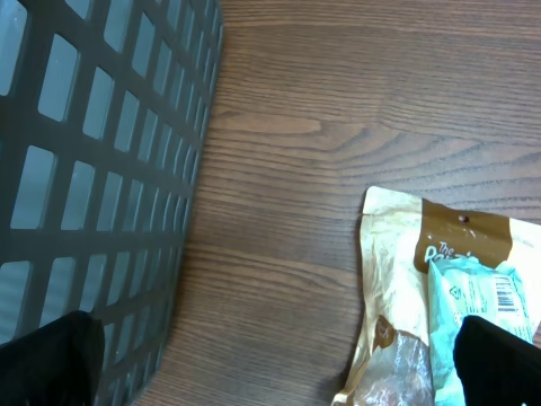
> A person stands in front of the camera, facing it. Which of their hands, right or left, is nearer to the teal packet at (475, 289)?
left
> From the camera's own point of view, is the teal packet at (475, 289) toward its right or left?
right
